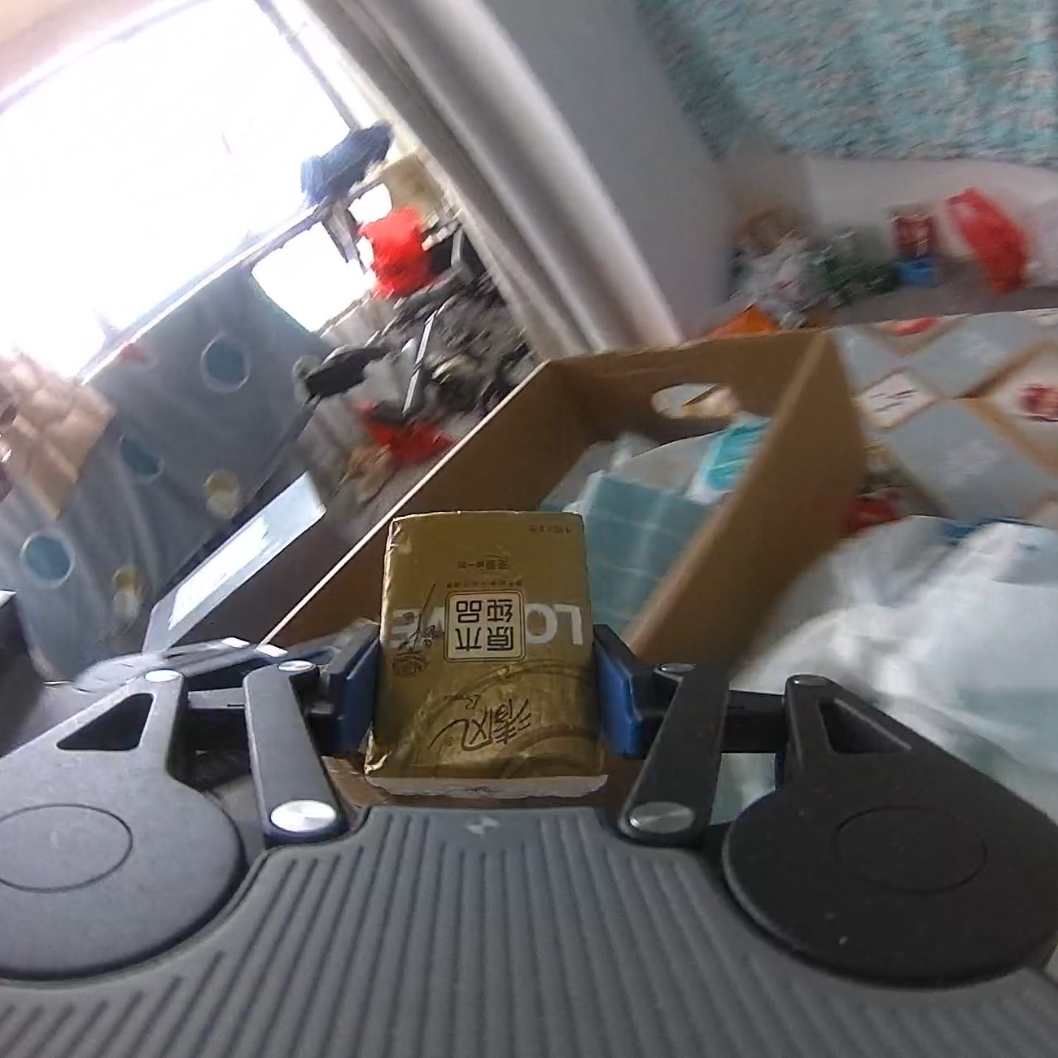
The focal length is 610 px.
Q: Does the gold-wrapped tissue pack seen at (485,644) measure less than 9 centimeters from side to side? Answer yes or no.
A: yes
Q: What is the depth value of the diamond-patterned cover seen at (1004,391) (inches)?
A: roughly 14.1 inches
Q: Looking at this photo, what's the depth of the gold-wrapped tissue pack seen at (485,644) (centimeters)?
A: roughly 12.3 centimeters
